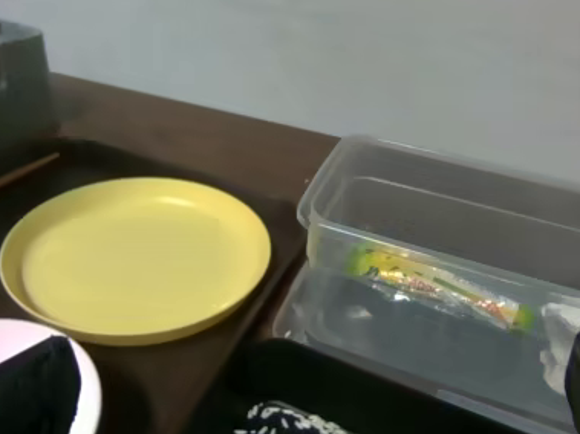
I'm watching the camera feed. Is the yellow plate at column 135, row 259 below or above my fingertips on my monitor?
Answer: Above
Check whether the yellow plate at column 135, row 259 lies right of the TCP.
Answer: No
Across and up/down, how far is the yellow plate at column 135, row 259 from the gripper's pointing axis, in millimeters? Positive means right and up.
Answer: (-134, -125)
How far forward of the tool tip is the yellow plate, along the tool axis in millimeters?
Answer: 246
